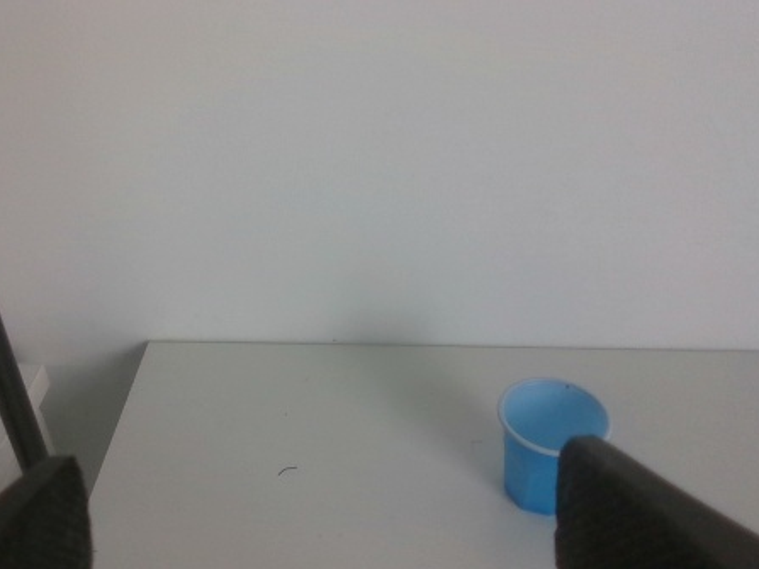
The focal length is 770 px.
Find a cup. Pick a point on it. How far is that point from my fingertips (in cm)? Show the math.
Where the fingertips would meet: pixel (338, 492), depth ≈ 11.9 cm
Cup: pixel (549, 411), depth ≈ 52.9 cm
Ahead = object depth - fingertip depth = 52.9 - 11.9 = 41.0 cm
Right of the fingertips ≈ 15.8 cm
Down from the fingertips ≈ 4.3 cm
Straight-line distance = sqrt(ahead^2 + right^2 + down^2) = sqrt(41.0^2 + 15.8^2 + 4.3^2) = 44.1 cm
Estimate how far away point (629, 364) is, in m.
0.661
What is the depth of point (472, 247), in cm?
63.2
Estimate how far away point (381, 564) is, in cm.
50.8
